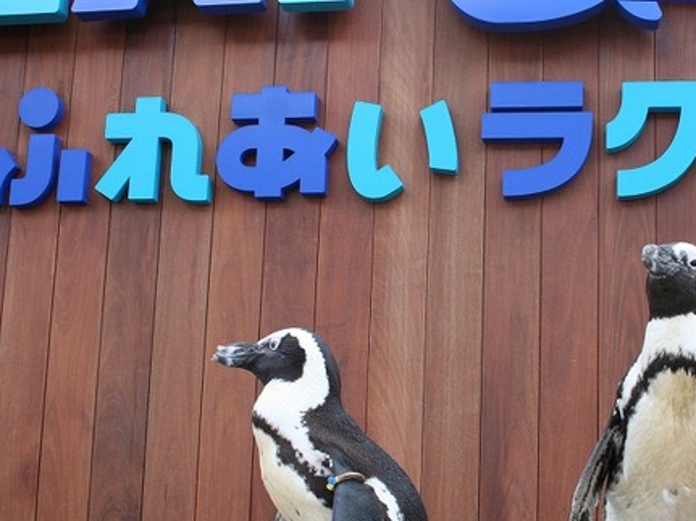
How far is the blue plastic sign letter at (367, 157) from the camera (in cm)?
334.6
